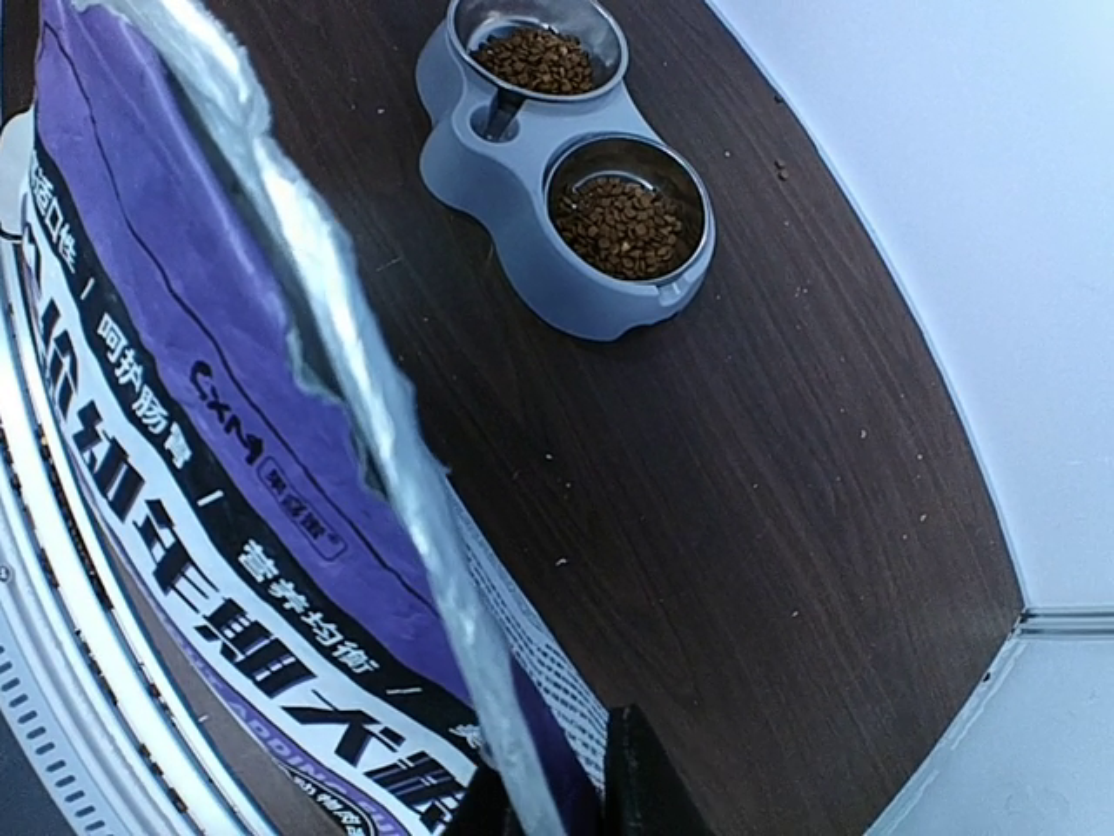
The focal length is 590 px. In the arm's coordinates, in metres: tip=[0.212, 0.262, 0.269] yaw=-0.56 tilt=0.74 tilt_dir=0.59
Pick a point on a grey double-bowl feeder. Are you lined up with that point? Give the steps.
Grey double-bowl feeder: pixel (509, 147)
Where the gripper would land if lowered vertically: (419, 613)
Error right in the image ≈ 0.033 m
Error up in the image ≈ 0.286 m
Image right, in the arm's axes = (cos(yaw), sin(yaw)) = (cos(-0.56), sin(-0.56)) = (0.847, -0.531)
Image up, in the arm's axes = (-sin(yaw), cos(yaw)) = (0.531, 0.847)
Move = error right × image right + error up × image up = 0.033 × (0.847, -0.531) + 0.286 × (0.531, 0.847) = (0.180, 0.225) m
Goal = tip + move = (0.212, 0.262) + (0.180, 0.225) = (0.392, 0.487) m
Distance to move = √(0.180² + 0.225²) = 0.288 m
Lined up (within 0.02 m)? 0.288 ≥ 0.02, so no
